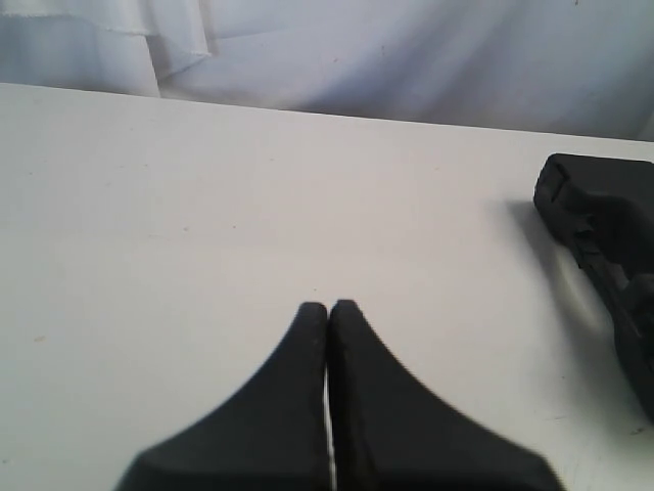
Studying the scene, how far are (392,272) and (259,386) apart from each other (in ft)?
1.129

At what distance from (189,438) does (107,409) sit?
0.273 m

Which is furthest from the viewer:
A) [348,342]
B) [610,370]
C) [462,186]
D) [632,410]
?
[462,186]

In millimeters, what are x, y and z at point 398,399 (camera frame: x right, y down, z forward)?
(11, 26, 74)

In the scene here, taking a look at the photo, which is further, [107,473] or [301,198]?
[301,198]

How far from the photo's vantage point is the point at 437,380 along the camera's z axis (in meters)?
0.327

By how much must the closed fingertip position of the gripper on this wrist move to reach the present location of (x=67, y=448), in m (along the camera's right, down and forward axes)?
(-0.142, 0.091, 0.157)

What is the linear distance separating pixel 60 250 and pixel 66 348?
11.3 cm

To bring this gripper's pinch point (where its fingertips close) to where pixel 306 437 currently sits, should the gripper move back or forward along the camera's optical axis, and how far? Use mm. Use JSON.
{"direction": "back", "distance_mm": 58}

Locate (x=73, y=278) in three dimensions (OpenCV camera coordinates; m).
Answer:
(-0.194, 0.043, 0.390)

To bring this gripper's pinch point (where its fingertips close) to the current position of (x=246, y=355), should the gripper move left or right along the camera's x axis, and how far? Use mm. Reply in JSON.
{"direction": "left", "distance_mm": 54}

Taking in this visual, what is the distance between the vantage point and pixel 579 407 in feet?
1.038

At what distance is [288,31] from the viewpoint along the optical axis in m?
0.801

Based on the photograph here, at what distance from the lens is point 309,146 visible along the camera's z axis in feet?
1.982

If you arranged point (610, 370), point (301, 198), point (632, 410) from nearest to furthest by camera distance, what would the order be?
point (632, 410) → point (610, 370) → point (301, 198)

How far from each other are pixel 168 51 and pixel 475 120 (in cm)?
53.0

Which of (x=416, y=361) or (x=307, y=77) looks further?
(x=307, y=77)

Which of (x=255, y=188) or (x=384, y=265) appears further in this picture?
(x=255, y=188)

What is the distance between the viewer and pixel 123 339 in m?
0.342

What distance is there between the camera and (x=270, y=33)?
0.808m

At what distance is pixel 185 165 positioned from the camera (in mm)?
549

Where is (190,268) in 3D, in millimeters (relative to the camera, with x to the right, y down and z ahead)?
(-109, 37, 406)

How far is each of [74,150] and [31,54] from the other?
1.124 ft

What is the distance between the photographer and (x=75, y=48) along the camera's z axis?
79.2 cm

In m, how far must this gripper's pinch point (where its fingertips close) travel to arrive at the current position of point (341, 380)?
0.032

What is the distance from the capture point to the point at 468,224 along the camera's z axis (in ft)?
1.578
